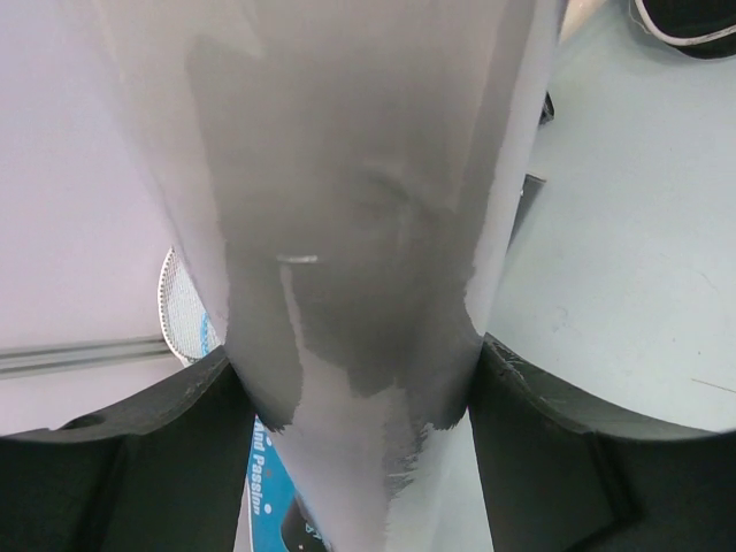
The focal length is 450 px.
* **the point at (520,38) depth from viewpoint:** 6 centimeters
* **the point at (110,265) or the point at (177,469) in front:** the point at (177,469)
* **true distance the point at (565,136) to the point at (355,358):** 28 centimeters
